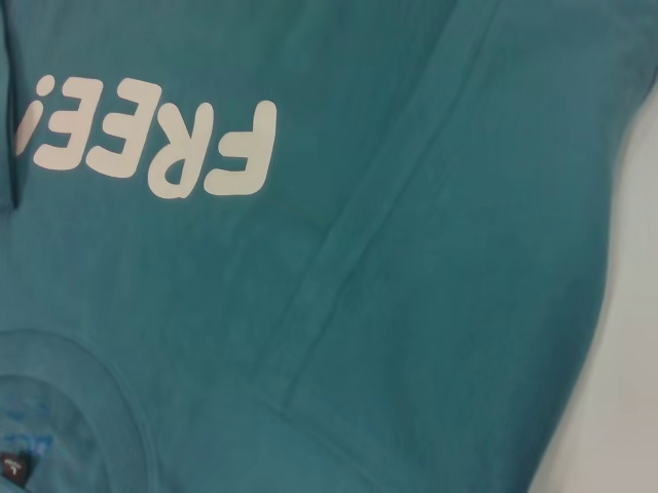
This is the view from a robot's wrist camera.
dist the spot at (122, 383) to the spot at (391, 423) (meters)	0.13
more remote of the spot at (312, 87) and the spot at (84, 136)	spot at (84, 136)
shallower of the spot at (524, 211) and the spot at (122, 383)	spot at (524, 211)
